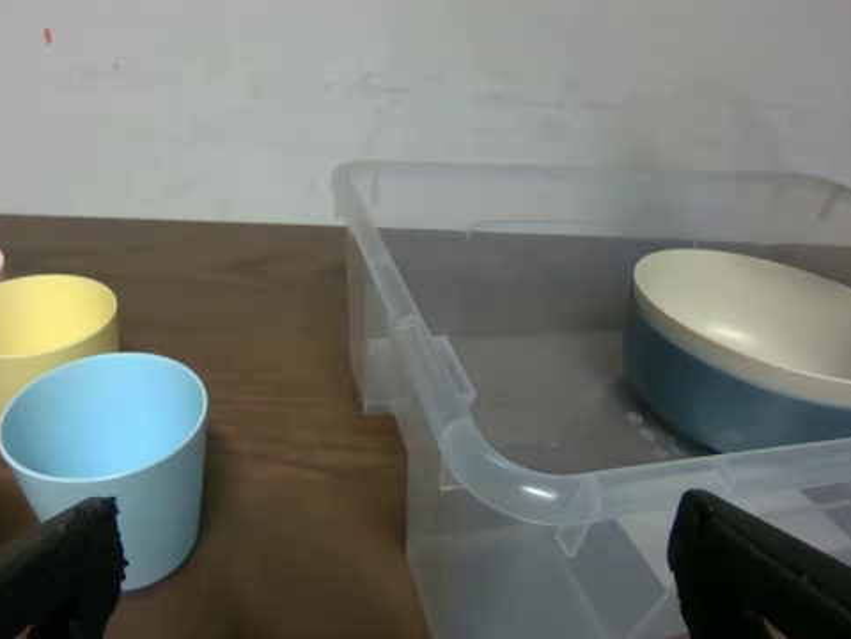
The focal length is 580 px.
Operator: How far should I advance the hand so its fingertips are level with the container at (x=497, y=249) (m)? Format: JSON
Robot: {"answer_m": 0.326}
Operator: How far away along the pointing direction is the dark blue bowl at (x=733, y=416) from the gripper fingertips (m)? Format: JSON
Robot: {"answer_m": 0.208}
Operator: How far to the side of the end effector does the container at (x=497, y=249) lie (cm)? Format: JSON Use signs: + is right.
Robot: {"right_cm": 8.1}
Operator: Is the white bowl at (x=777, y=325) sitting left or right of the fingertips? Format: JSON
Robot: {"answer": "right"}
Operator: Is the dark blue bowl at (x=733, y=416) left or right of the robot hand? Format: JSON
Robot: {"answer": "right"}
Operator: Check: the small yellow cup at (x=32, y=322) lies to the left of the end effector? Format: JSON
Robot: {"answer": true}
